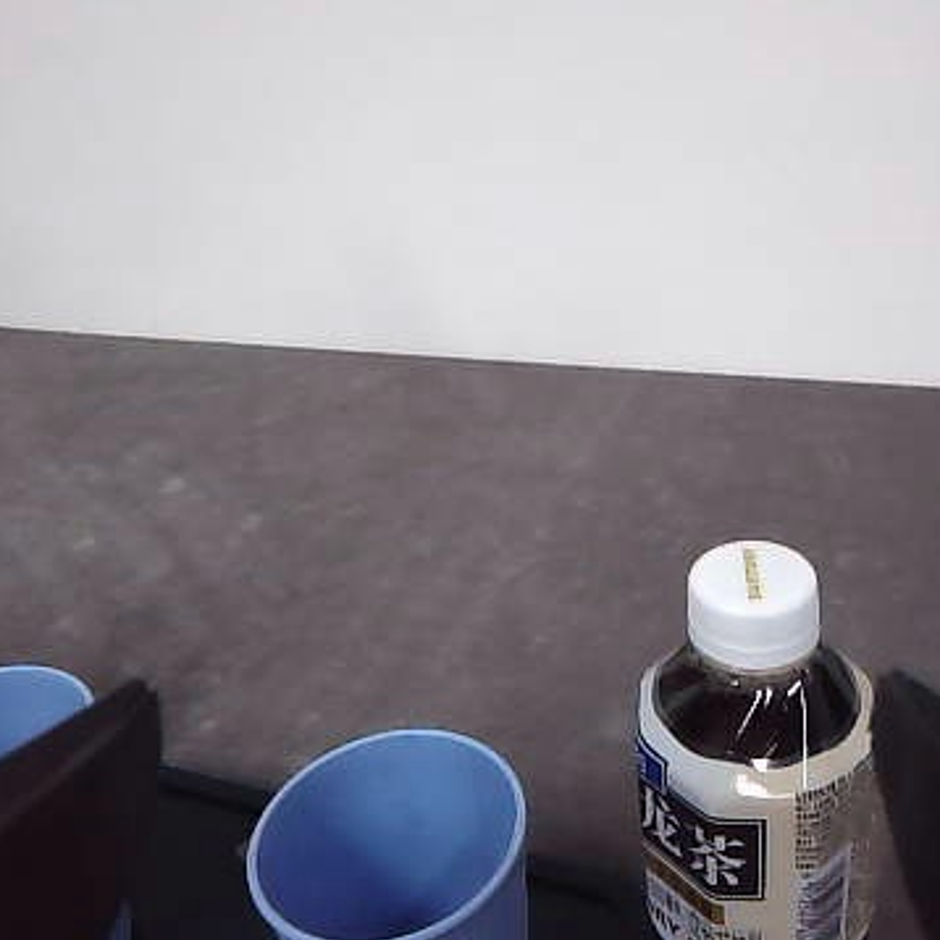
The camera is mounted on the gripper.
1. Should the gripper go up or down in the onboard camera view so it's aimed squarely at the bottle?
down
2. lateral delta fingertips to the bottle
right by 0.056 m
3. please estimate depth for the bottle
0.274 m
